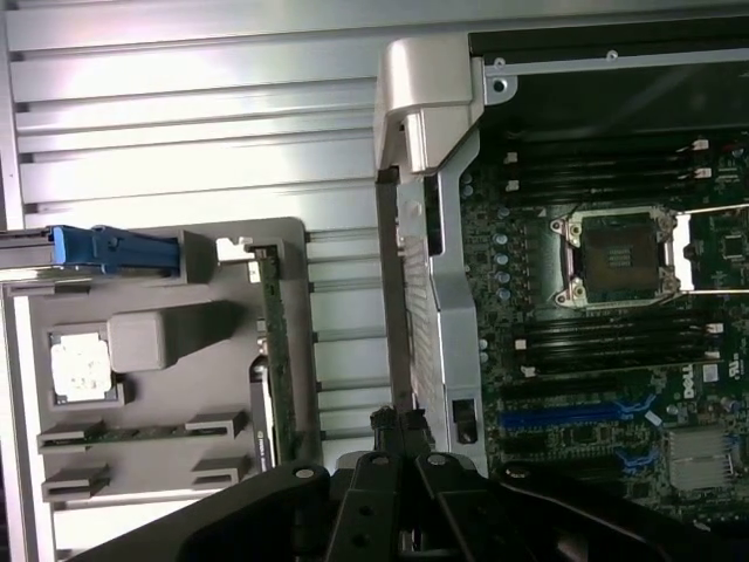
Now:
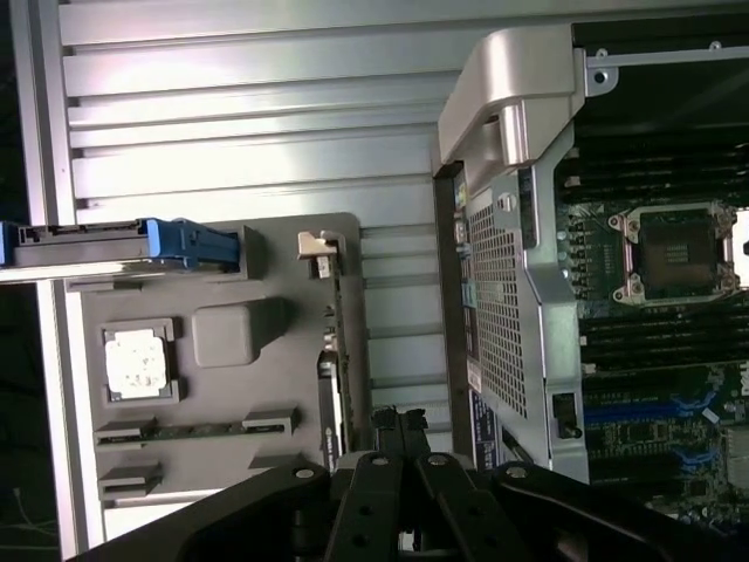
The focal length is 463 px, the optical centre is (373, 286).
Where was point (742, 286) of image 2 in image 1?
[682, 289]
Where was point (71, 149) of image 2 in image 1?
[20, 154]
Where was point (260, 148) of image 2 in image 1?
[207, 153]
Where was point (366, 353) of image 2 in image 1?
[312, 356]
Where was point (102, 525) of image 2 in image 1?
[51, 526]
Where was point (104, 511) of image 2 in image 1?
[54, 512]
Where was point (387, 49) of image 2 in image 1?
[333, 55]
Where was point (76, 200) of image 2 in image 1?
[25, 205]
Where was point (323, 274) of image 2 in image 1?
[254, 279]
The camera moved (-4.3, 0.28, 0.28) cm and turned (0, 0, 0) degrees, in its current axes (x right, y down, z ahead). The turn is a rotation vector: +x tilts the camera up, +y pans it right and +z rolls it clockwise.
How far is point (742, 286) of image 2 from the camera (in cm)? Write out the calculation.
Same point in image 1: (682, 289)
Lens distortion: small
Corrected for the turn = (682, 289) rotated by (0, 0, 0) degrees = (682, 289)
Shift in x = 682 − 742 = -60 px
Pixels from centre = 682 − 373 = 309 px
Depth = (focal length × move right − pixels from centre × move ahead) / shift = (463 × (-4.3) − 309 × 0.28) / (-60) = (-1990.9 − 86.52) / (-60) = -2077.42 / (-60) = 34.6 cm
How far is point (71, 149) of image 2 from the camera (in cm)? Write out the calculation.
Same point in image 1: (20, 154)
Lens distortion: small
Corrected for the turn = (20, 154) rotated by (0, 0, 0) degrees = (20, 154)
Shift in x = 20 − 71 = -51 px
Pixels from centre = 20 − 373 = -353 px
Depth = (focal length × move right − pixels from centre × move ahead) / shift = (463 × (-4.3) − (-353) × 0.28) / (-51) = (-1990.9 − (-98.84)) / (-51) = -1892.06 / (-51) = 37.1 cm
